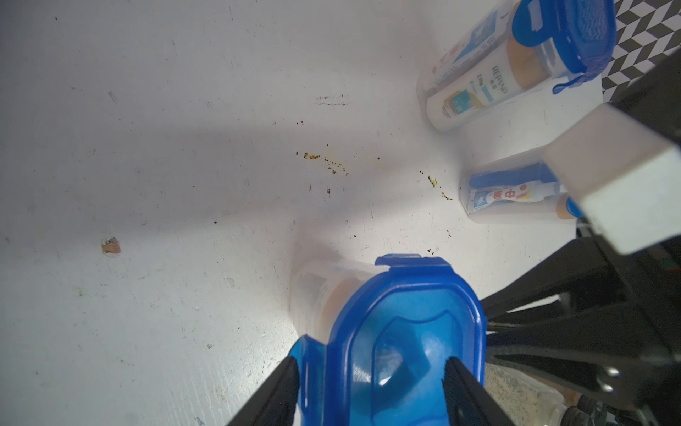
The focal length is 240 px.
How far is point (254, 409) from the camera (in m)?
0.06
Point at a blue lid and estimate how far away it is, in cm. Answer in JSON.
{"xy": [410, 321], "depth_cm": 10.5}
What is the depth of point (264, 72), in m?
0.21
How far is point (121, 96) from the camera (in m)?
0.17
